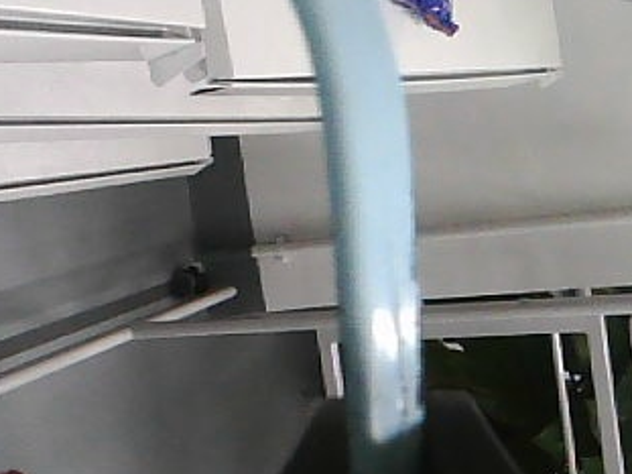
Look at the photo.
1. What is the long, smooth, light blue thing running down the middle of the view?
A curved, glossy tube-like object
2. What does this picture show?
It shows a close, tilted view of pale panels and metal bars, with a curved object in front of them and a dark area with some greenery in one corner.
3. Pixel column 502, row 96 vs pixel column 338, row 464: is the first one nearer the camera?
No.
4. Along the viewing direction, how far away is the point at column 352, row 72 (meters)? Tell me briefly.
Looks like 0.08 m.
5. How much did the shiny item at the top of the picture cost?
I can't tell its price from the photo.
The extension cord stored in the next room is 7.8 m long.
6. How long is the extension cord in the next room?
The extension cord is 7.8 m long.
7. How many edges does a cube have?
Twelve edges
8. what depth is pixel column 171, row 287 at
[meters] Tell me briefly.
I'd say 1.69 m.
